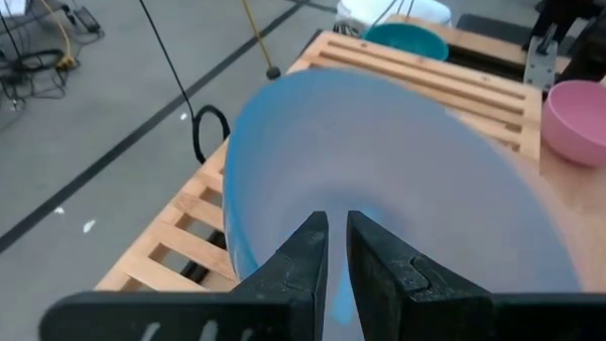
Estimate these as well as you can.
Out of the spot at (x=40, y=313) and the spot at (x=137, y=180), closest to the camera is the spot at (x=40, y=313).
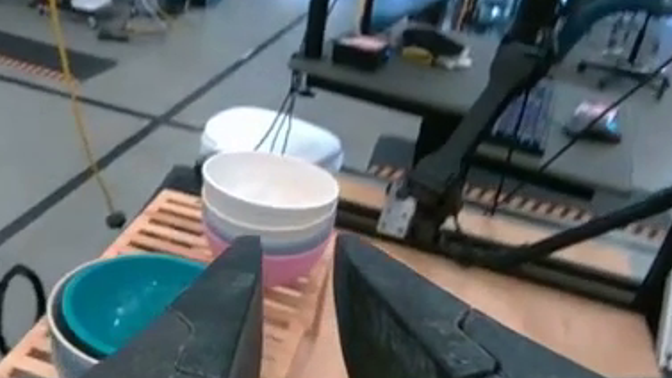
Out of the spot at (x=49, y=118) and the spot at (x=573, y=91), closest to the camera is the spot at (x=573, y=91).
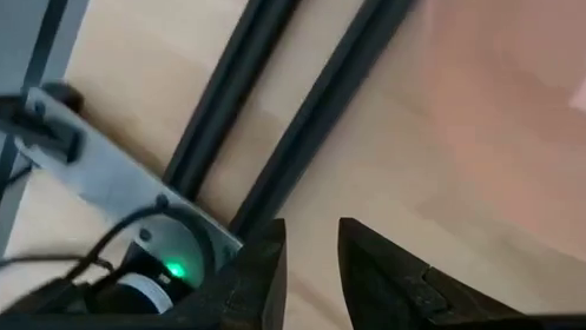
Out of the spot at (x=394, y=312) and the spot at (x=445, y=192), closest to the camera is the spot at (x=394, y=312).
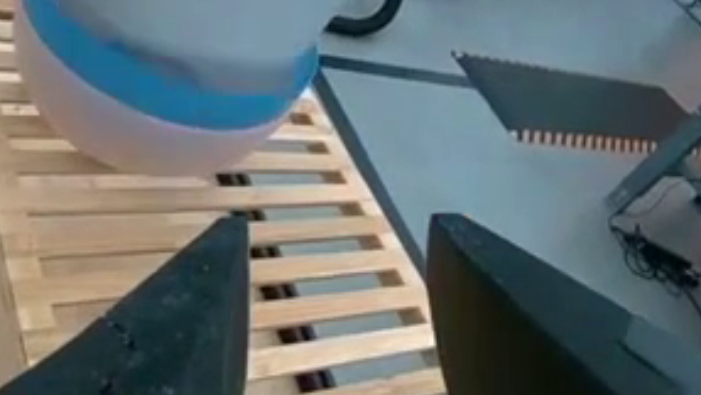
Out of the spot at (x=116, y=263) and the spot at (x=459, y=18), closest to the camera is the spot at (x=116, y=263).
